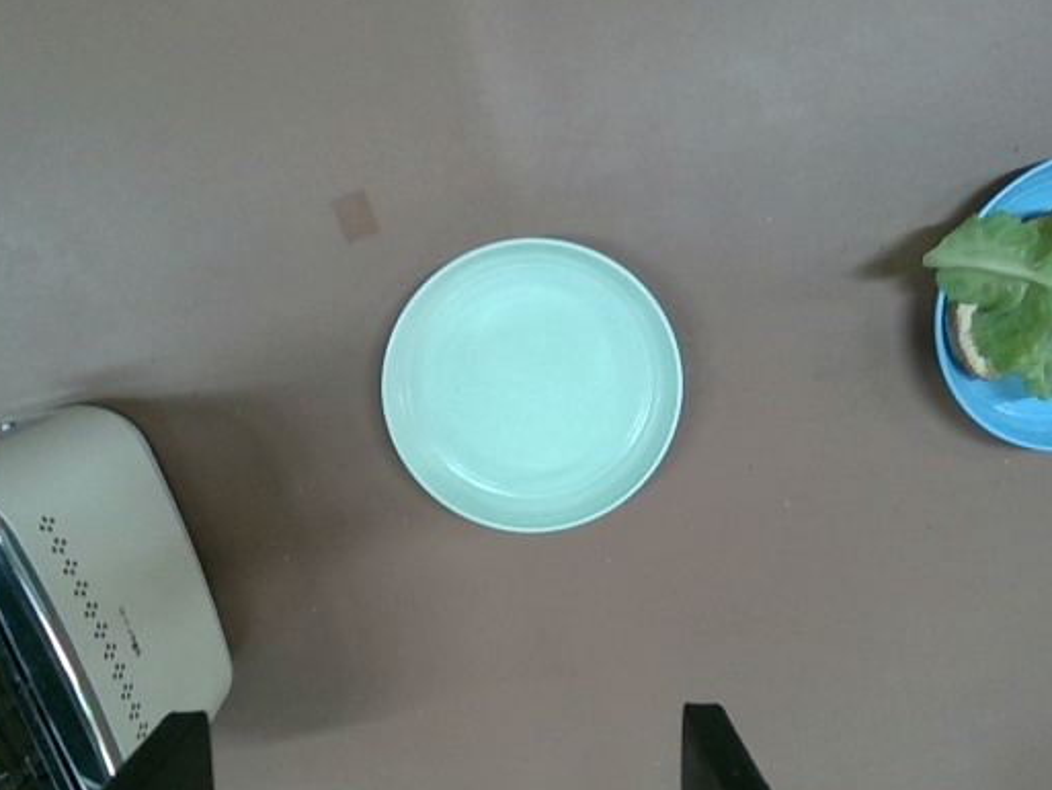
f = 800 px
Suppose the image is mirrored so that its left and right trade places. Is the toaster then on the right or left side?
Right.

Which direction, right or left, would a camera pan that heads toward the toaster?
Left.

